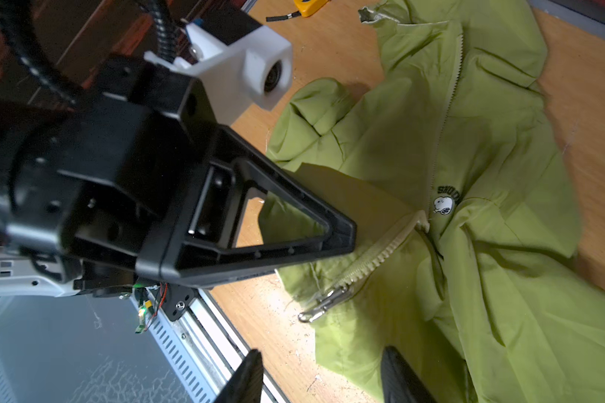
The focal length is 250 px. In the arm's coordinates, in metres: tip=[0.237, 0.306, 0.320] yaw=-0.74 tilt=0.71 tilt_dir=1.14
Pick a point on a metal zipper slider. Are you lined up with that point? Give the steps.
Metal zipper slider: pixel (337, 295)
Where the gripper would land, going straight down: (336, 334)
Gap right in the picture ≈ 0.004 m
Gap up in the picture ≈ 0.020 m
Picture right, in the arm's axes = (cos(yaw), sin(yaw)) = (cos(-0.74), sin(-0.74)) = (0.738, -0.674)
Picture up, in the arm's axes = (-sin(yaw), cos(yaw)) = (0.674, 0.738)
Move = gap right × picture right + gap up × picture up = 0.004 × (0.738, -0.674) + 0.020 × (0.674, 0.738) = (0.016, 0.012) m
Goal = tip + move = (0.237, 0.306) + (0.016, 0.012) = (0.253, 0.318) m
Distance to move = √(0.016² + 0.012²) = 0.02000 m
Lined up (within 0.02 m)? 0.02000 ≥ 0.02, so no
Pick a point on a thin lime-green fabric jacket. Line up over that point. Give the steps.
Thin lime-green fabric jacket: pixel (436, 161)
Where the gripper would land, going straight down: (336, 334)
Gap right in the picture ≈ 0.113 m
Gap up in the picture ≈ 0.185 m
Picture right, in the arm's axes = (cos(yaw), sin(yaw)) = (cos(-0.74), sin(-0.74)) = (0.738, -0.674)
Picture up, in the arm's axes = (-sin(yaw), cos(yaw)) = (0.674, 0.738)
Move = gap right × picture right + gap up × picture up = 0.113 × (0.738, -0.674) + 0.185 × (0.674, 0.738) = (0.208, 0.060) m
Goal = tip + move = (0.237, 0.306) + (0.208, 0.060) = (0.445, 0.366) m
Distance to move = √(0.208² + 0.060²) = 0.216 m
Lined up before moving (within 0.02 m)? 0.216 ≥ 0.02, so no
